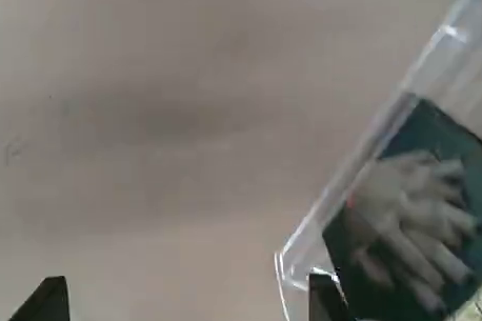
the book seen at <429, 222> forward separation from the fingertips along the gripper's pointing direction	0.130m
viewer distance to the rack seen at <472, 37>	0.326m
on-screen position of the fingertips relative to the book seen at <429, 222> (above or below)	below
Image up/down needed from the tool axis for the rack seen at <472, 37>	up
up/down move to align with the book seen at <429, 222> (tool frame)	0.023m down
